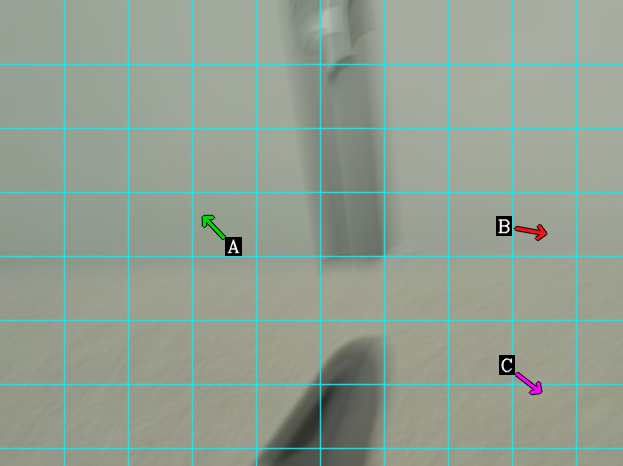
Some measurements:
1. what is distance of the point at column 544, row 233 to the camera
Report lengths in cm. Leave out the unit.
77.8
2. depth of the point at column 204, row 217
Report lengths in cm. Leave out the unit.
84.8
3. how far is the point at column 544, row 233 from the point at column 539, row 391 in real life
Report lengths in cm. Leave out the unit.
46.8
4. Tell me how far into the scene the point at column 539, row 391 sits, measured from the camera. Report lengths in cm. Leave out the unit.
33.9
